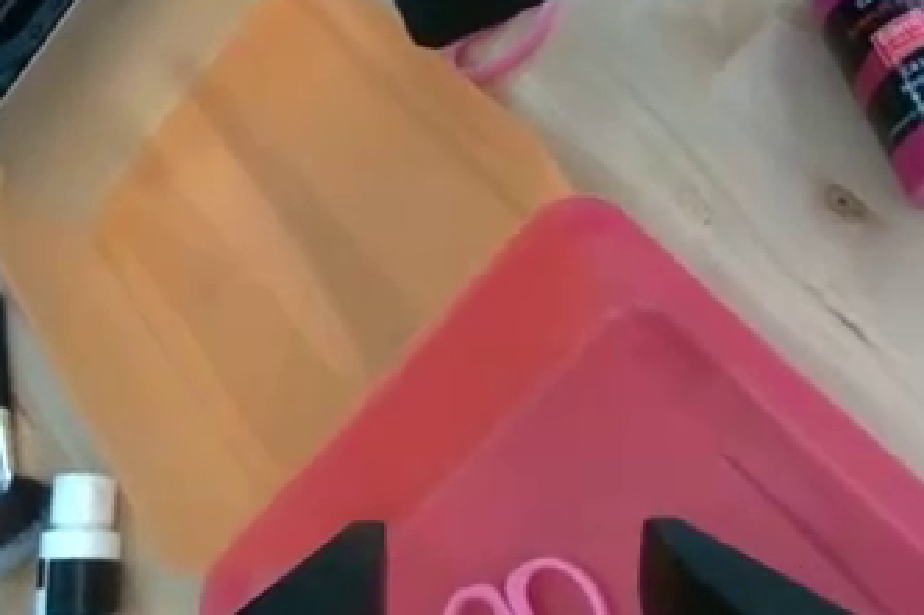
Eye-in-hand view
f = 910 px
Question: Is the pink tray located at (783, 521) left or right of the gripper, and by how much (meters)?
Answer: Maybe 0.092 m to the right.

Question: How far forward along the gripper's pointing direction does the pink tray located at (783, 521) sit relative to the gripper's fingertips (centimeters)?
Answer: That'd be 15.2 cm.

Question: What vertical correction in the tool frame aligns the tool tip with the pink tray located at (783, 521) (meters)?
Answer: You'd move 0.072 m down.

